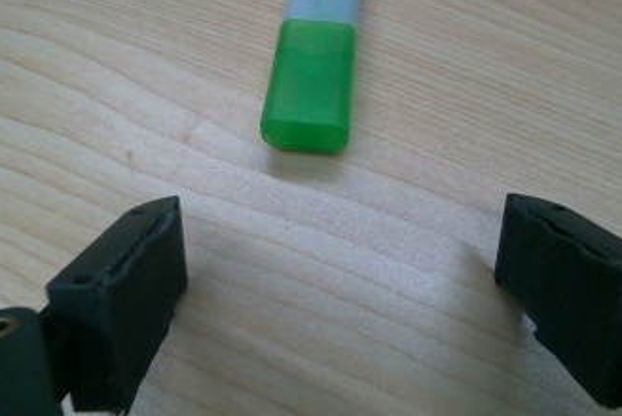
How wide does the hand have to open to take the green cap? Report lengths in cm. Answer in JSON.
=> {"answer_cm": 2.3}
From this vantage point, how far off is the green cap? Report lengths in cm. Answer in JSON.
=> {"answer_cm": 11.4}
